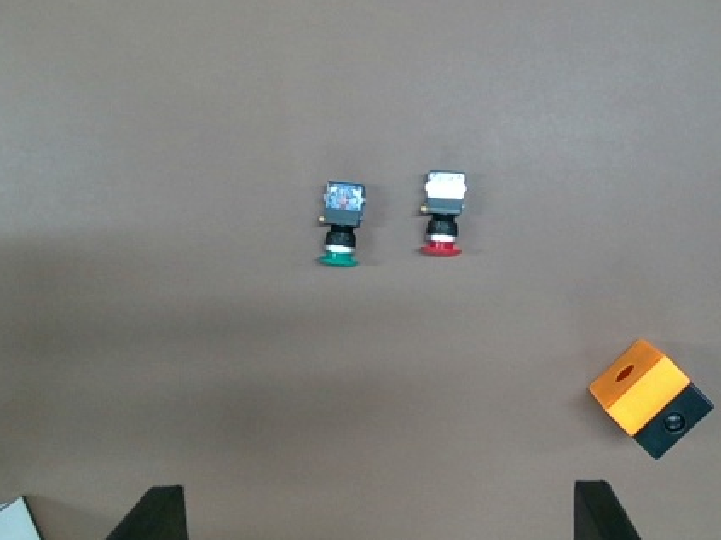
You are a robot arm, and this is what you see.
In the actual world, pixel (420,464) is how far from pixel (677,203)?
My estimate is 36.7 centimeters.
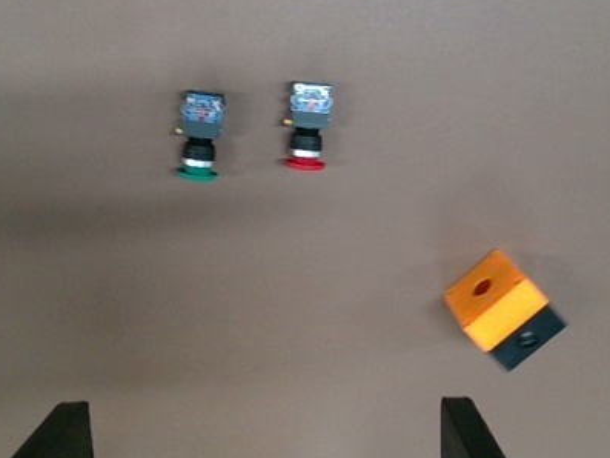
In the actual world, pixel (231,282) is how far from pixel (575,86)?
My estimate is 38.4 centimeters.
